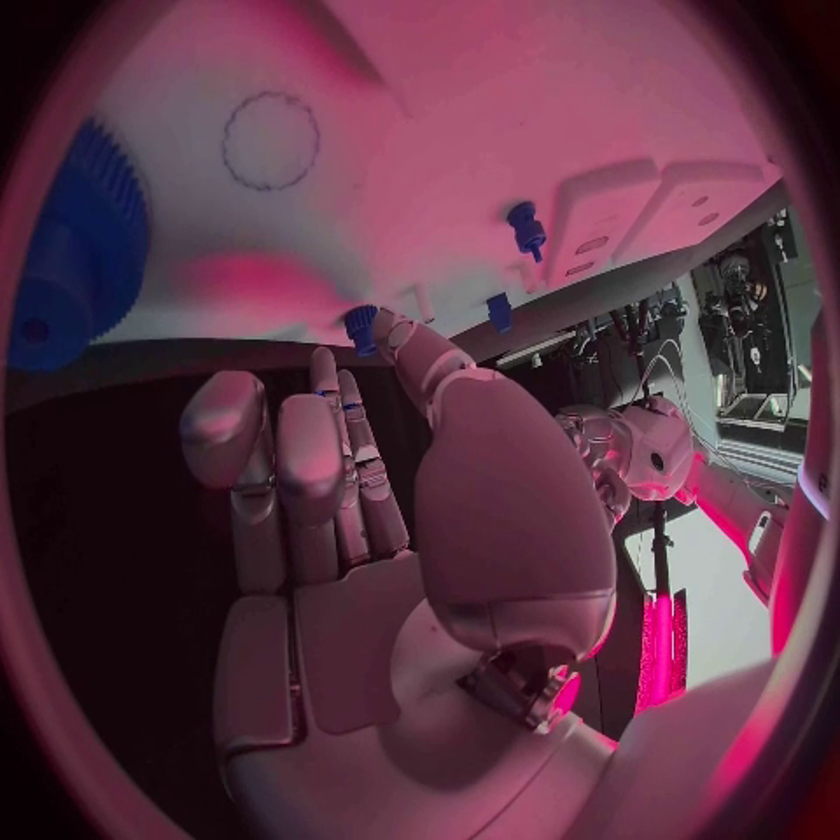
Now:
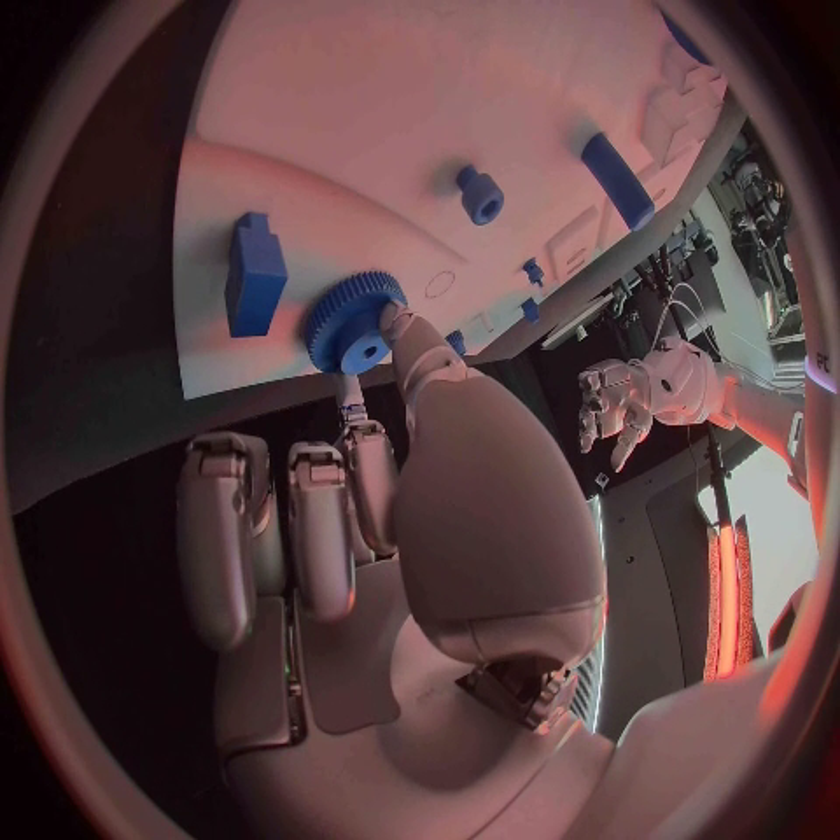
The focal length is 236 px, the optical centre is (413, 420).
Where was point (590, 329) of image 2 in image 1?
[545, 360]
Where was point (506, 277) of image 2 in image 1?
[476, 220]
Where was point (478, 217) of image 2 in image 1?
moved
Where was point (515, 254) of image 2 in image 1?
[505, 158]
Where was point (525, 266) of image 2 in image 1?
[516, 214]
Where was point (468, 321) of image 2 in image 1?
[394, 293]
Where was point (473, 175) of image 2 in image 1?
moved
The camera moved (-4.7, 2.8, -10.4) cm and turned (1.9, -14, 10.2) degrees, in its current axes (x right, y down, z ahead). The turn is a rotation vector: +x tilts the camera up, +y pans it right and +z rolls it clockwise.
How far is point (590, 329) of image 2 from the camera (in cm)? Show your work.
In image 1: (545, 360)
Lens distortion: too large to triangulate
Depth ≈ 185.2 cm
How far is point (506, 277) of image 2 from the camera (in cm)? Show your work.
In image 1: (476, 220)
Lens distortion: too large to triangulate
Depth ≈ 18.7 cm
